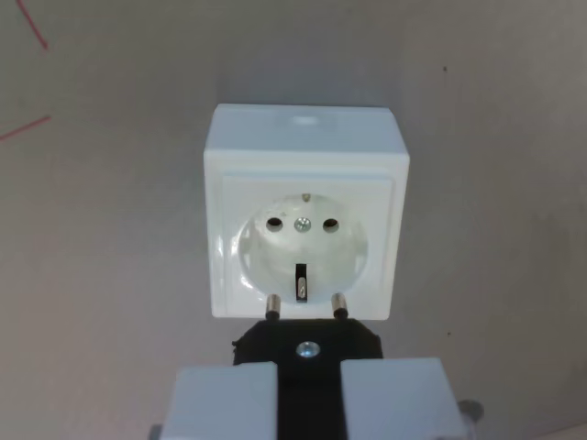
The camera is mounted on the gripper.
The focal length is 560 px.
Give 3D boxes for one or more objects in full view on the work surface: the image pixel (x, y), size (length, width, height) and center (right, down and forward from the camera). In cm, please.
- white power socket: [304, 204], [5.8, 5.8, 5.2], [0.3, -0.5, 19.1] cm

